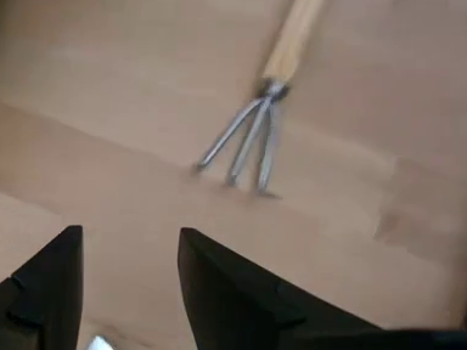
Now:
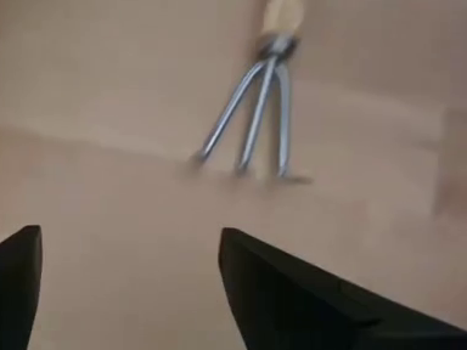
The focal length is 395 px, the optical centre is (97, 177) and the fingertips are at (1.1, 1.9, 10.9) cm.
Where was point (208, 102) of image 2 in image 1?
[212, 124]
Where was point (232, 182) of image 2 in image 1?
[221, 190]
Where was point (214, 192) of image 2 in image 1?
[205, 195]
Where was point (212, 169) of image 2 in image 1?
[206, 177]
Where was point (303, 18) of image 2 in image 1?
[296, 70]
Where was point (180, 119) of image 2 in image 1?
[188, 134]
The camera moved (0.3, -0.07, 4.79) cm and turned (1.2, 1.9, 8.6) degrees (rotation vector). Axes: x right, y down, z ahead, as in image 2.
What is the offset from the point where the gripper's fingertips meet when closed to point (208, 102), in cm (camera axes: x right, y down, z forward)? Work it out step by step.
In image 1: (212, 124)
Lens distortion: small
Corrected for the turn = (212, 124) rotated by (-1.2, -1.9, -8.6) degrees = (189, 117)
Disparity in x = 189 - 208 = -19 px
Pixels from centre = 189 - 97 = 92 px
Depth = (focal length · move right - pixels from centre · move ahead) / disparity = (395 · 0.3 - 92 · 4.79) / (-19) = (118.5 - 440.68) / (-19) = -322.18 / (-19) = 17.0 cm
Right of the camera = (x - centre x) · depth / focal length = (208 - 97) · 17.0 / 395 = 4.8 cm
Down from the camera = (y - centre y) · depth / focal length = (102 - 177) · 17.0 / 395 = -3.2 cm
From the fingertips = (right, down, depth) - fingertips = (4.8, -3.2, 17.0) - (1.1, 1.9, 10.9) = (3.7, -5.1, 6.1) cm
Would closing now pinch that exact spot? no
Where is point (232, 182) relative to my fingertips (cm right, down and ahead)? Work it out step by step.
In image 1: (221, 190)
Lens distortion: small
Corrected for the turn = (221, 190) rotated by (-1.2, -1.9, -8.6) degrees = (208, 181)
Disparity in x = 208 - 232 = -24 px
Pixels from centre = 208 - 97 = 111 px
Depth = (focal length · move right - pixels from centre · move ahead) / disparity = (395 · 0.3 - 111 · 4.79) / (-24) = (118.5 - 531.69) / (-24) = -413.19 / (-24) = 17.2 cm
Right of the camera = (x - centre x) · depth / focal length = (232 - 97) · 17.2 / 395 = 5.9 cm
Down from the camera = (y - centre y) · depth / focal length = (182 - 177) · 17.2 / 395 = 0.2 cm
From the fingertips = (right, down, depth) - fingertips = (5.9, 0.2, 17.2) - (1.1, 1.9, 10.9) = (4.8, -1.7, 6.3) cm
Would closing now pinch that exact spot? no
